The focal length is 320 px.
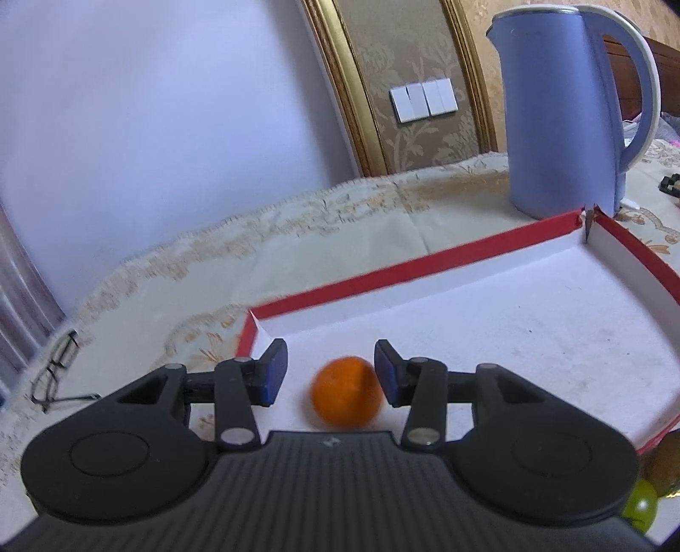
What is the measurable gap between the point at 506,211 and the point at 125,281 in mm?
643

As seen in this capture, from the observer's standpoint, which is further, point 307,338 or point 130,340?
point 130,340

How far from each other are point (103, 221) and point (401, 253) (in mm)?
940

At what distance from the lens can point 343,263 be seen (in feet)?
1.097

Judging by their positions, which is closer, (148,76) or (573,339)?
(573,339)

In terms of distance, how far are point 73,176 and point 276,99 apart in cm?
68.4

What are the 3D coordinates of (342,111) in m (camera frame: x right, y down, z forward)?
(0.026, -0.375, 0.693)

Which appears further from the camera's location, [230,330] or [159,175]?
[159,175]

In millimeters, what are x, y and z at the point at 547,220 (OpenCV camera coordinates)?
(181, -41, 219)

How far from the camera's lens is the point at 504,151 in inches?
31.18

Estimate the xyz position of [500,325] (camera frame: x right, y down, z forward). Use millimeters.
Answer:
(118, 39, 196)

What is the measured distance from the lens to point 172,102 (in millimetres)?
696

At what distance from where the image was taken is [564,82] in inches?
7.57

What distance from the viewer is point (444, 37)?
0.620m

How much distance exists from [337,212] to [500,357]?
1.062 ft

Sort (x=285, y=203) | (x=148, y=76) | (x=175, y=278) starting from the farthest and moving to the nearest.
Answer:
(x=148, y=76), (x=285, y=203), (x=175, y=278)

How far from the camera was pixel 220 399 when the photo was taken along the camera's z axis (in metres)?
0.075

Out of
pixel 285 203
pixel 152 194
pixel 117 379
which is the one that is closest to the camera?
pixel 117 379

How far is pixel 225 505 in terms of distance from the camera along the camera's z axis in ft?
0.135

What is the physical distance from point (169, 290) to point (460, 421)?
414 millimetres

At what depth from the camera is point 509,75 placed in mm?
244

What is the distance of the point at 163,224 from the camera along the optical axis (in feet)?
2.782

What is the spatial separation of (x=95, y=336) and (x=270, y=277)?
12.20 inches
